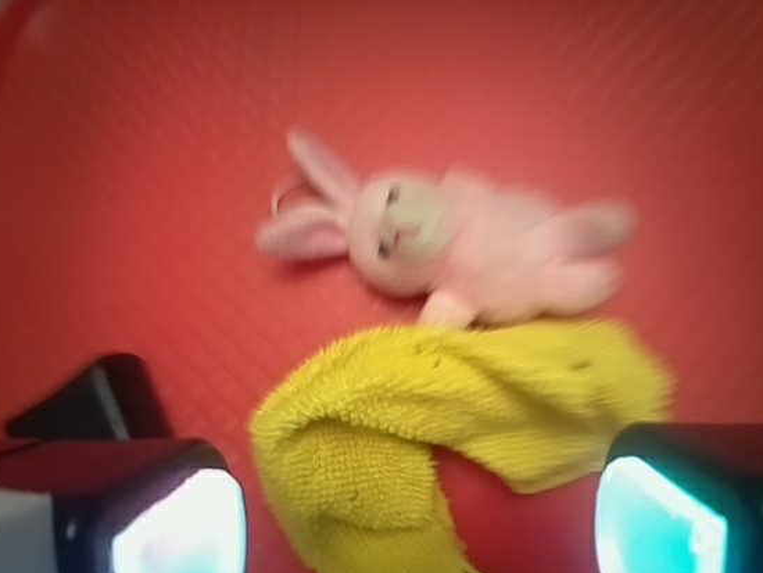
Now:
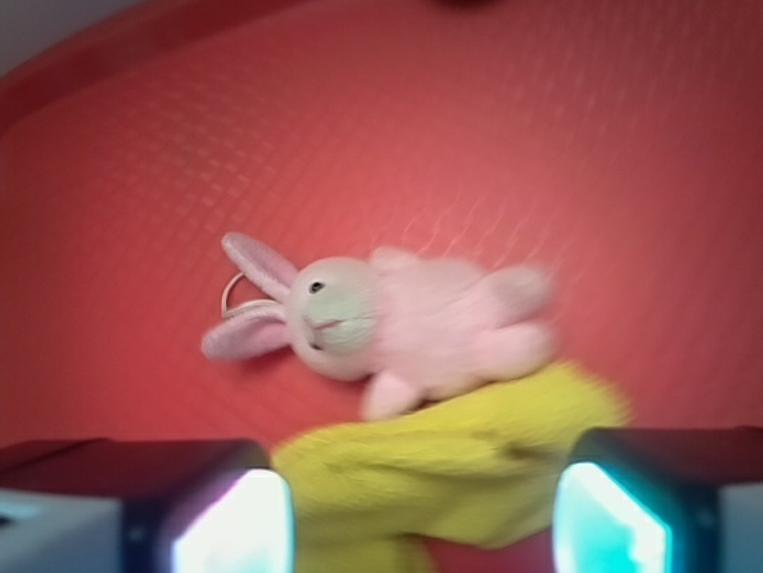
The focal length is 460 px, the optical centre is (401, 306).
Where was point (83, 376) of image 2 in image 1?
[114, 250]
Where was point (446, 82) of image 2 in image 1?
[532, 34]
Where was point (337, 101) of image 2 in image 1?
[423, 29]
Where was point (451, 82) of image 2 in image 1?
[537, 35]
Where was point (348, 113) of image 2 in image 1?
[433, 42]
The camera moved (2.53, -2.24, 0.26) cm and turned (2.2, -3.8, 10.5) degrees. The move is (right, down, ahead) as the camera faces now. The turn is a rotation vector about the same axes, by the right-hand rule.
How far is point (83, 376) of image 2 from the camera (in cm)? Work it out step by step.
In image 1: (114, 250)
Lens distortion: too large to triangulate
Estimated depth ≈ 16.8 cm
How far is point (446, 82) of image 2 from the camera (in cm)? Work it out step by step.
In image 1: (532, 34)
Lens distortion: too large to triangulate
Estimated depth ≈ 16.6 cm
